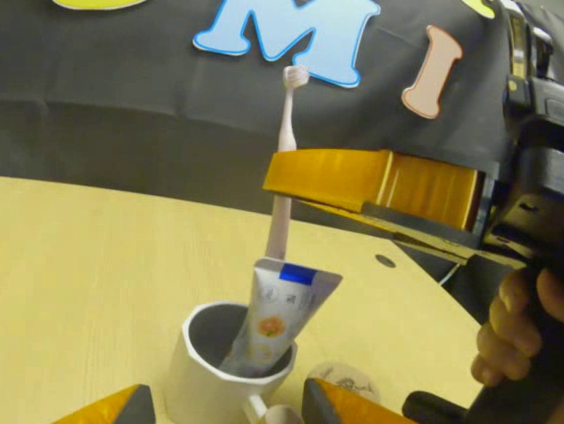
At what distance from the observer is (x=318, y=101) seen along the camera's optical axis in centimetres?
74.3

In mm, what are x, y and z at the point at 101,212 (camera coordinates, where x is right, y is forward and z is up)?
(-322, 502, 8)

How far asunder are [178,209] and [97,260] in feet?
0.929

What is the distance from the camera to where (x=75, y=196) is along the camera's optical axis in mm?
523

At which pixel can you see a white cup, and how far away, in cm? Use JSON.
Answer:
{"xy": [215, 382], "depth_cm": 16.5}

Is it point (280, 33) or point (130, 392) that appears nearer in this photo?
point (130, 392)

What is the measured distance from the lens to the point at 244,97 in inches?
26.04

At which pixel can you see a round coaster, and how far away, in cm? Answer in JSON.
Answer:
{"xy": [346, 379], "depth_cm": 33.0}

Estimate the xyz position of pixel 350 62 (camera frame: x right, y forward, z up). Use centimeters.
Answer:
(18.2, 68.6, 42.0)

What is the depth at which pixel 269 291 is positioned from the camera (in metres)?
0.163

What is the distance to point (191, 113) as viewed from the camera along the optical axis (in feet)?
2.141

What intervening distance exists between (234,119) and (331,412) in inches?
26.67

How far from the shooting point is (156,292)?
363 millimetres

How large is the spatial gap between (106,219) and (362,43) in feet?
2.383

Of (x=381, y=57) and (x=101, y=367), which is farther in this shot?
(x=381, y=57)

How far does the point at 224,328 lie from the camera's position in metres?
0.237

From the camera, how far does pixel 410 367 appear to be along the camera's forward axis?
0.401m

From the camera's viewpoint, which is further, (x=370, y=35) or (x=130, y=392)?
(x=370, y=35)

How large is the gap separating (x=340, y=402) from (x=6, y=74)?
0.893 m

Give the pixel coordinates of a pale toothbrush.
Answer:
[287,139]

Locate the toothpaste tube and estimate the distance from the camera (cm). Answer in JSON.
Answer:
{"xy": [275, 317], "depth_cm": 16.5}

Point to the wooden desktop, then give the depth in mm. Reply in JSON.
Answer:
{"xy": [14, 309], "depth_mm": 231}
